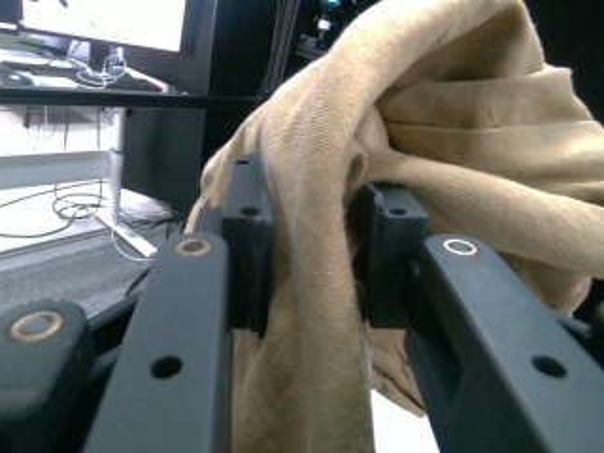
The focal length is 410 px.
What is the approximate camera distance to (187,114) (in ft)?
6.092

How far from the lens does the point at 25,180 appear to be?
1.672m

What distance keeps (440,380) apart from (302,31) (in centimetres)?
169.7

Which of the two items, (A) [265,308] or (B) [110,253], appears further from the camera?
(B) [110,253]

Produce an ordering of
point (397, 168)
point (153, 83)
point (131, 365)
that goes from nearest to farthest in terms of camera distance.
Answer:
point (131, 365) < point (397, 168) < point (153, 83)

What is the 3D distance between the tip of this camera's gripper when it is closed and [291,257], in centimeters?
2.2

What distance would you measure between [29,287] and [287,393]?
5.806ft

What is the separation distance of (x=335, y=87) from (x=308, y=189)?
2.3 cm

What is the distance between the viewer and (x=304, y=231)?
0.085m

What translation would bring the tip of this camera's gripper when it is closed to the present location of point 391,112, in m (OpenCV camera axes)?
(0.029, -0.029, 0.015)

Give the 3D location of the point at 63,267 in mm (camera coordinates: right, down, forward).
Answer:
(-1015, 173, 1671)

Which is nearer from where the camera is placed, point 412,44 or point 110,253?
point 412,44

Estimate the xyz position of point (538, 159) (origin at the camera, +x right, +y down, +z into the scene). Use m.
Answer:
(0.064, -0.018, 0.114)

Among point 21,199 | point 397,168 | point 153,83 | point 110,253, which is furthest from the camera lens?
point 21,199

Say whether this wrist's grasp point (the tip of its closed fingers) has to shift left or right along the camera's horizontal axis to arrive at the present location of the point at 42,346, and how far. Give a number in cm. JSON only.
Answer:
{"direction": "left", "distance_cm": 3.4}

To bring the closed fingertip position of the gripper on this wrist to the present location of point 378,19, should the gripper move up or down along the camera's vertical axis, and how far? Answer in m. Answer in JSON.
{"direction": "up", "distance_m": 0.042}

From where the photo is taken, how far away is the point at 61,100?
39.13 inches

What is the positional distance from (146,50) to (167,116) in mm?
298

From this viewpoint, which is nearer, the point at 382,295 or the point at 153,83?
the point at 382,295

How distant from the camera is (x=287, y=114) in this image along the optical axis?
0.098m

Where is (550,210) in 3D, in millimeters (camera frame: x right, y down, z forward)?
(59, -4, 101)

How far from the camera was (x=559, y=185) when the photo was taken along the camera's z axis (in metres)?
0.113

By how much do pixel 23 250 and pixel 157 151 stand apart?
749 mm

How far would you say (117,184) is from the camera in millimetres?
1977

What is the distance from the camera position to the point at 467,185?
10.2 centimetres

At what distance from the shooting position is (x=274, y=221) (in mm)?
93

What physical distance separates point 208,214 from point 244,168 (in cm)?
1.6
